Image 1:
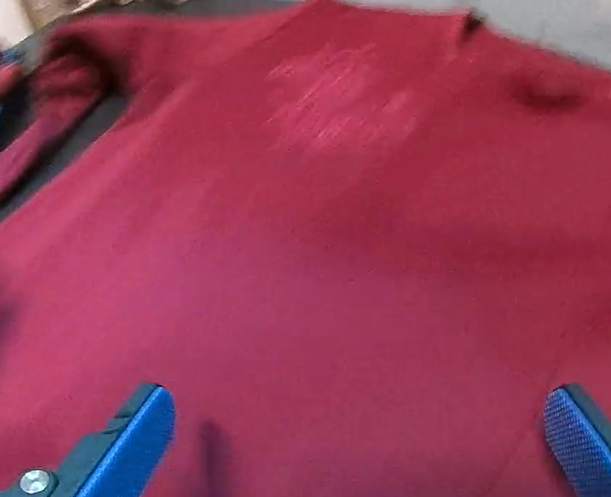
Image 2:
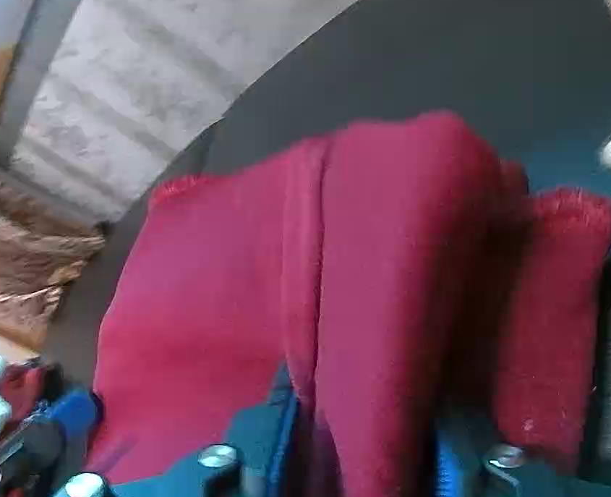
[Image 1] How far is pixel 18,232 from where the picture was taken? About 23.5 centimeters.
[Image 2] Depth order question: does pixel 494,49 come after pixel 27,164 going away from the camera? Nope.
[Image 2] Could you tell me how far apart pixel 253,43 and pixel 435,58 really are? About 33.5 centimeters.
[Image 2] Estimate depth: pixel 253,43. About 50.2 centimeters.
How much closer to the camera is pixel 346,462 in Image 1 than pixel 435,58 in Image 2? 11.2 centimeters.
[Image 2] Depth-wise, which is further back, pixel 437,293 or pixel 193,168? Pixel 193,168.
